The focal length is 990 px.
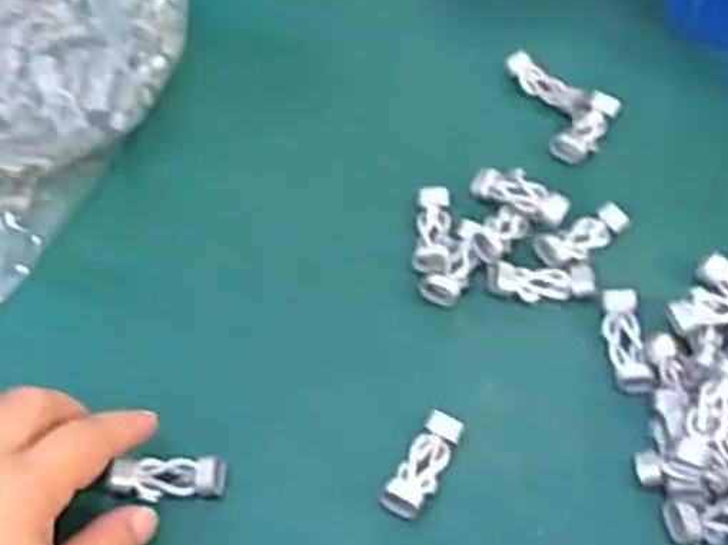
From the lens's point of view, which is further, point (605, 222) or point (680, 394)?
point (605, 222)

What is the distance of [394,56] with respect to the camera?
0.504 m

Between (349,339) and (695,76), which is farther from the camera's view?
(695,76)

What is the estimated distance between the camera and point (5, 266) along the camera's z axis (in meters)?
0.442

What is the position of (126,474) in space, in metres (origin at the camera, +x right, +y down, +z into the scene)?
(-0.093, 0.079, 0.386)

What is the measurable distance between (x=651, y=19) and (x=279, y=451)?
0.971ft

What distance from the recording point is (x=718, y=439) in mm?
379

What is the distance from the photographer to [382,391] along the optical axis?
41.2 centimetres

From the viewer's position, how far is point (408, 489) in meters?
0.384

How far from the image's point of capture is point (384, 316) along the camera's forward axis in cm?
42.9

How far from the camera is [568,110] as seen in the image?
19.13 inches

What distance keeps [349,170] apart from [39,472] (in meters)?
0.204

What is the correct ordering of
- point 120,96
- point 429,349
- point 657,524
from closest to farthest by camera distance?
point 657,524 < point 429,349 < point 120,96

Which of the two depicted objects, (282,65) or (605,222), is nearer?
(605,222)

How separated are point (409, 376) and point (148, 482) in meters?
0.114

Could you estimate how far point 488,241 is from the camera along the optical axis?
0.435 metres

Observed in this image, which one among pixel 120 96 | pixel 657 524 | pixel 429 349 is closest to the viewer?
pixel 657 524

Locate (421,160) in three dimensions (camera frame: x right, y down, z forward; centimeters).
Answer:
(2.7, -5.3, 46.9)

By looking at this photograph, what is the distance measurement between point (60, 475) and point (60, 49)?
0.788 ft

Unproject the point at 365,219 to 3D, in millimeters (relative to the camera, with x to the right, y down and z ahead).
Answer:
(1, -24, 454)

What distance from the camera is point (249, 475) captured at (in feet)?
1.304

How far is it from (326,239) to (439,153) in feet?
0.234

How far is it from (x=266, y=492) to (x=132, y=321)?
0.097m
